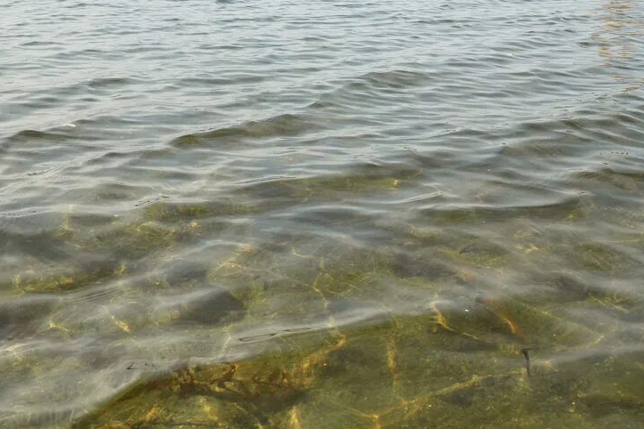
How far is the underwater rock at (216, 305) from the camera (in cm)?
375.2
